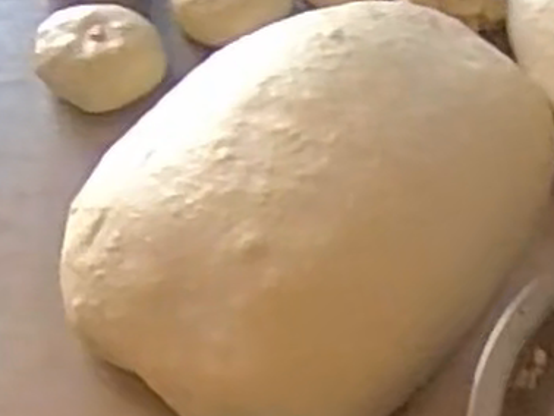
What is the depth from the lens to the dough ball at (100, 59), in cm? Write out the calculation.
Opposite edges: (33, 59), (166, 59)
Real span across the view ≈ 8.9 cm
Span in pixels = 166 - 33 = 133 px
Focal length ≈ 1050 px
Distance = focal length · real span / span in pixels = 1050 · 8.9 / 133 = 70.3 cm
